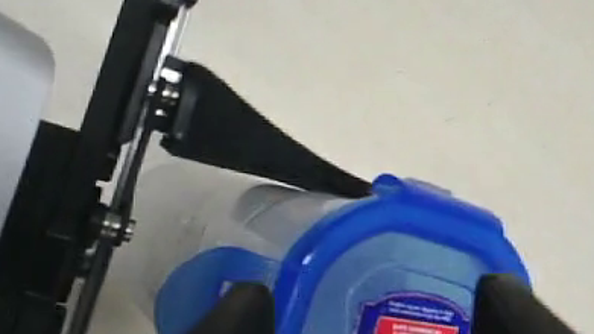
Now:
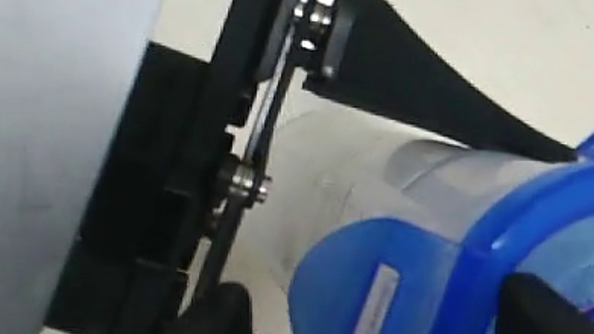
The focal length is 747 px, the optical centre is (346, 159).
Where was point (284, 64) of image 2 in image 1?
[142, 129]
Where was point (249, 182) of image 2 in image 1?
[117, 225]
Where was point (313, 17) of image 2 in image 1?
[164, 92]
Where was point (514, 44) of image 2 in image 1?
[341, 97]
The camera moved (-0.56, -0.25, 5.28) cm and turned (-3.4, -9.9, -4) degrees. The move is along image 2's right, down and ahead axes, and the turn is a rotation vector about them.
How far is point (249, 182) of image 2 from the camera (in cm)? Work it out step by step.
Match in image 1: (117, 225)
Lens distortion: small
Without the rotation = (117, 225) rotated by (3.4, 9.9, 4) degrees = (250, 168)
Disparity in y = 168 - 182 = -14 px
Pixels from centre = 168 - 159 = 9 px
Depth = (focal length · move down - pixels from centre · move ahead) / disparity = (747 · (-0.25) - 9 · 5.28) / (-14) = (-186.75 - 47.52) / (-14) = -234.27 / (-14) = 16.7 cm
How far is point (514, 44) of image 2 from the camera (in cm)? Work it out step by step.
Match in image 1: (341, 97)
Lens distortion: small
Without the rotation = (341, 97) rotated by (3.4, 9.9, 4) degrees = (478, 55)
Disparity in x = 478 - 514 = -36 px
Pixels from centre = 478 - 346 = 132 px
Depth = (focal length · move right - pixels from centre · move ahead) / disparity = (747 · (-0.56) - 132 · 5.28) / (-36) = (-418.32 - 696.96) / (-36) = -1115.28 / (-36) = 31.0 cm
